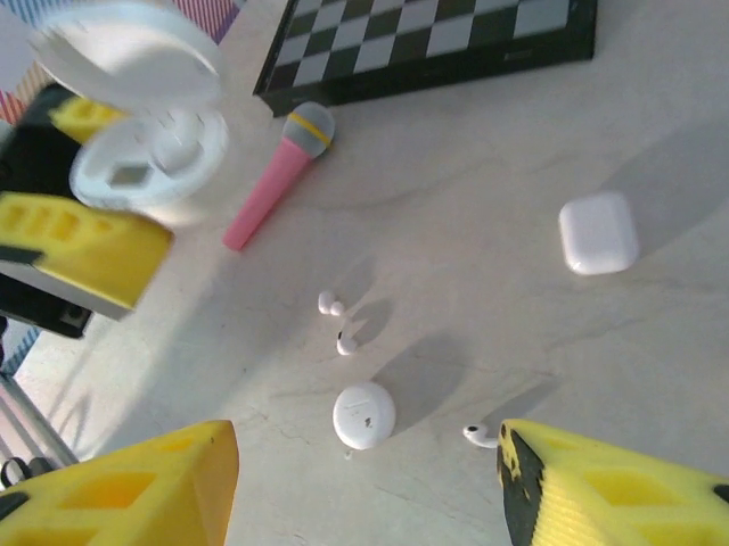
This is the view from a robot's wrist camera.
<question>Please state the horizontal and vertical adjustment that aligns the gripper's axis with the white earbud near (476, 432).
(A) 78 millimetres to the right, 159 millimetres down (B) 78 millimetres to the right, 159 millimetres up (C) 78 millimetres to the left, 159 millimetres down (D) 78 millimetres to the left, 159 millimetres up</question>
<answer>(A) 78 millimetres to the right, 159 millimetres down</answer>
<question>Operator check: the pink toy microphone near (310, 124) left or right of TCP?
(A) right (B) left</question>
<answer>(B) left</answer>
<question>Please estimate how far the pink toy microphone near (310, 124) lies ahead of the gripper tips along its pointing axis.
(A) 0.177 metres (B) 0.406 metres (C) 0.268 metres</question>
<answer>(B) 0.406 metres</answer>
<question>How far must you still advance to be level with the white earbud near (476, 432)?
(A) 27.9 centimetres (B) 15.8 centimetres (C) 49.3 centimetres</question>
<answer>(B) 15.8 centimetres</answer>
